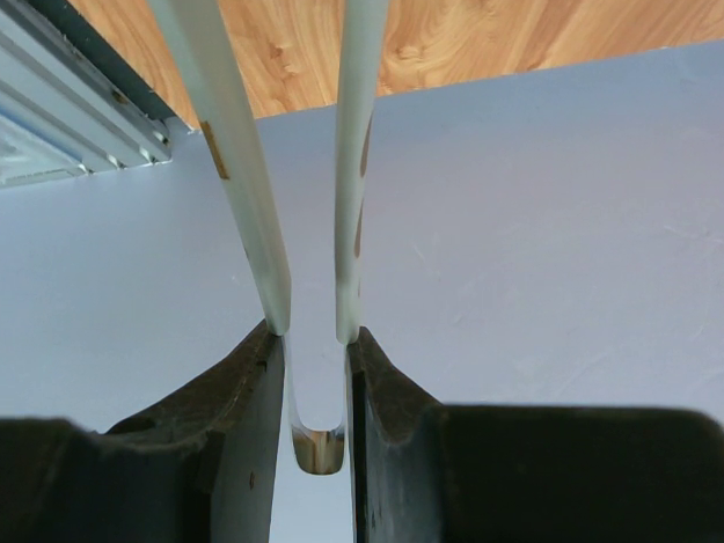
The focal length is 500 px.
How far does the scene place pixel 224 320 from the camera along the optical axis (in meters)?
0.405

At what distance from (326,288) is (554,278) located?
0.589 feet

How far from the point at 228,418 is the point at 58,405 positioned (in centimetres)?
41.2

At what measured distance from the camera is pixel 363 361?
4.18 inches

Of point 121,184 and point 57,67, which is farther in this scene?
point 121,184

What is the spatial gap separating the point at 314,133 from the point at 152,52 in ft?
0.518

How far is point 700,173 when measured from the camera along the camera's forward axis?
1.318 feet

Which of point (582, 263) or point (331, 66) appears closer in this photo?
point (331, 66)

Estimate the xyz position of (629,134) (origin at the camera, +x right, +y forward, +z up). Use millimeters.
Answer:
(213, 406, 109)

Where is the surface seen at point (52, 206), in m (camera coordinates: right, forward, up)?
(-0.274, 0.423, 0.057)

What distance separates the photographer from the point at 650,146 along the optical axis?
0.405 m

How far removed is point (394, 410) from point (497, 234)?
34.3 centimetres

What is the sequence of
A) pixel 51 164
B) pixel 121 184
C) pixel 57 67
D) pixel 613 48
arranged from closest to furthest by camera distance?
1. pixel 57 67
2. pixel 613 48
3. pixel 51 164
4. pixel 121 184

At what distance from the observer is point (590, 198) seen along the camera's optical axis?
402 millimetres

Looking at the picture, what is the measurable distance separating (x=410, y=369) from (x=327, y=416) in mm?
75

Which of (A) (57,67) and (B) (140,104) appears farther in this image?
(B) (140,104)

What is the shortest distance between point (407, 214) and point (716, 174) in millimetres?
243

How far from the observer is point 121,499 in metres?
0.046

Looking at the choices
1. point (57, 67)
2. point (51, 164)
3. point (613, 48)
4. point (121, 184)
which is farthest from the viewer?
point (121, 184)

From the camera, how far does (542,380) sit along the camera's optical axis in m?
0.389

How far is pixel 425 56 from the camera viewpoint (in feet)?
1.064

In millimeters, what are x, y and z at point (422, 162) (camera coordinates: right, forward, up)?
(49, 410, 89)

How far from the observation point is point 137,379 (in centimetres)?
40.3
